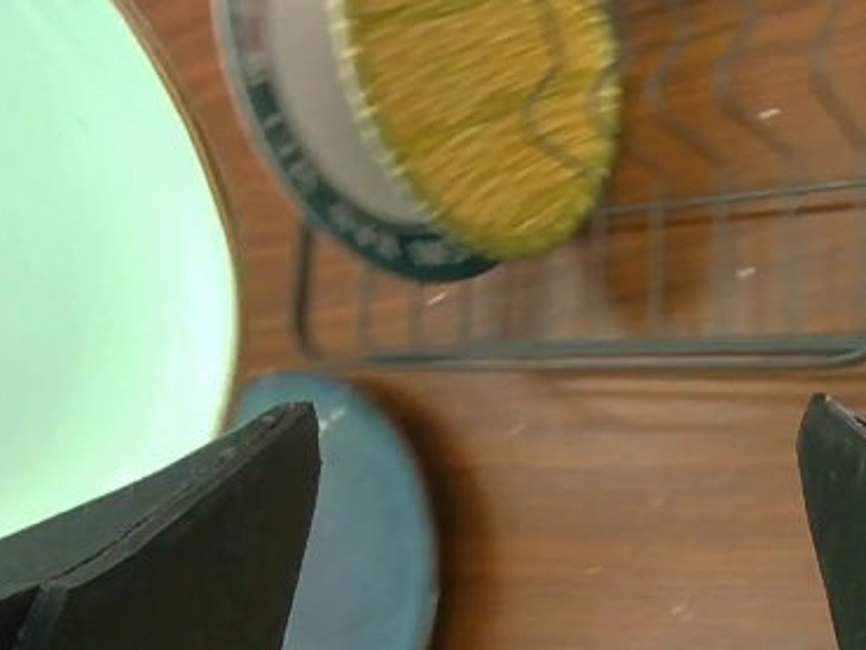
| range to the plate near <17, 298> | 20.8cm |
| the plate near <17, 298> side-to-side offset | 12.3cm left |
